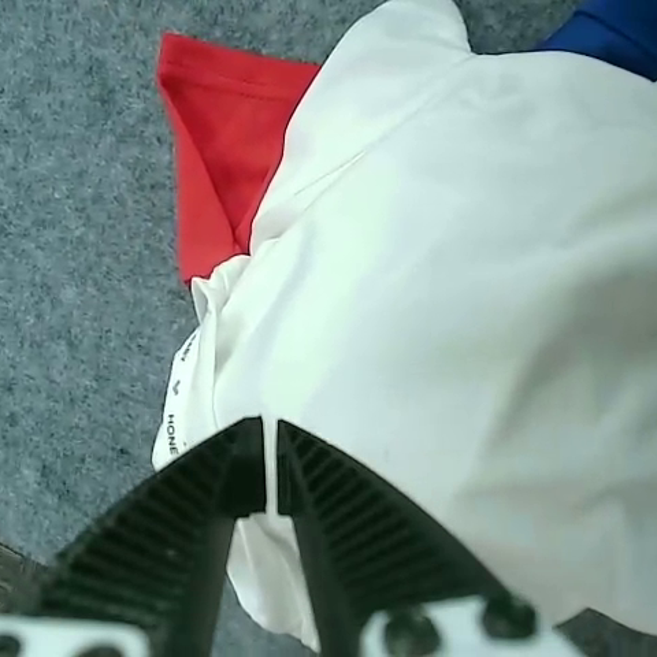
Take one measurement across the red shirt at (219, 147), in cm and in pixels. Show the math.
True span ≈ 9.5 cm
Edge pixels: (192, 276), (241, 50)
Span in pixels = √((241 − 192)² + (276 − 50)²) = 231 px
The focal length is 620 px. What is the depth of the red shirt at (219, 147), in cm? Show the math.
Depth = focal length × true span ÷ span in pixels = 620 × 9.5 ÷ 231 = 25.5 cm
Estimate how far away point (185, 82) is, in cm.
25.6
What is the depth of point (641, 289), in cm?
15.7
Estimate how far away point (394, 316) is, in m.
0.169
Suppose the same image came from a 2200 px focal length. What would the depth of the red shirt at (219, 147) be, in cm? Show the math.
Depth = focal length × true span ÷ span in pixels = 2200 × 9.5 ÷ 231 = 90.5 cm
